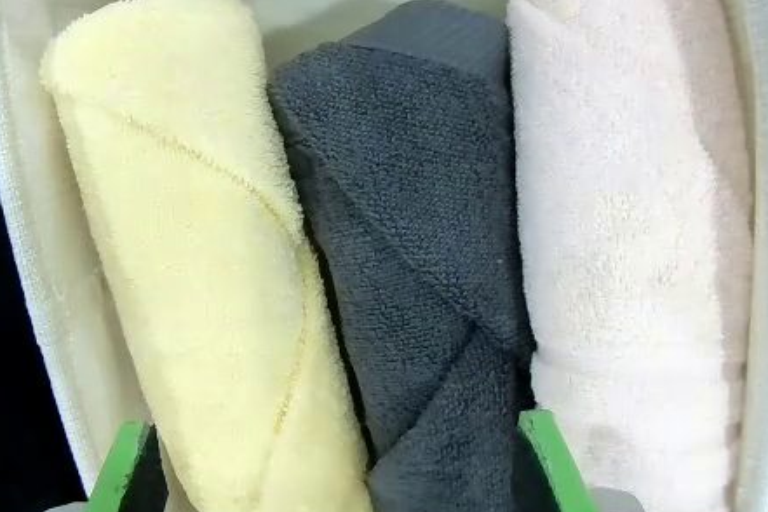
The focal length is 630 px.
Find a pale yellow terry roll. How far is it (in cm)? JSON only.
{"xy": [152, 80], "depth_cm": 17.0}
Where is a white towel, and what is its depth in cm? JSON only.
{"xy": [629, 108], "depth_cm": 14.5}
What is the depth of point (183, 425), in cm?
19.6
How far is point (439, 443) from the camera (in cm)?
19.8
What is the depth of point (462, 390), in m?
0.193
